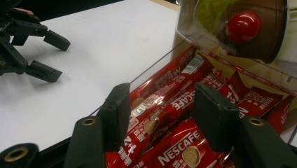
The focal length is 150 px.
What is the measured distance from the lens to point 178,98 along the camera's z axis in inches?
5.41

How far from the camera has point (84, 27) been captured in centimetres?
36.4

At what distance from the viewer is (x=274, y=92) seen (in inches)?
5.51

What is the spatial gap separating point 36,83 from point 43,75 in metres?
0.03

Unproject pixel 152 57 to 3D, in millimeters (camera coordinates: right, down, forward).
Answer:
(9, -50, 292)

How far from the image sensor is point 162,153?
0.12 m

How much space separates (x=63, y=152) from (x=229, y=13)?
0.13 meters

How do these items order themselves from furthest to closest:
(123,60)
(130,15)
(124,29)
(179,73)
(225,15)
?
(130,15) > (124,29) > (123,60) > (179,73) > (225,15)

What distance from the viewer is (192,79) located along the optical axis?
16.2cm

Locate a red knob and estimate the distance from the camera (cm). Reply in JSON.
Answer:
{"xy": [243, 27], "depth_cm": 8.3}

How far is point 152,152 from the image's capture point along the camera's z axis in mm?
119

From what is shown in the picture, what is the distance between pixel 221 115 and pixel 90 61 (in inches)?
10.19

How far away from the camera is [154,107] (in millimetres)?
142

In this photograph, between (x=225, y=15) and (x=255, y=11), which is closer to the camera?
(x=255, y=11)

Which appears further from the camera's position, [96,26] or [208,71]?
[96,26]

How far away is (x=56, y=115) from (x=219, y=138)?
7.88 inches

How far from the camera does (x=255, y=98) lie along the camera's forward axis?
13.8 cm

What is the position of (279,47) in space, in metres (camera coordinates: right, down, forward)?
(0.080, -0.022, 0.092)
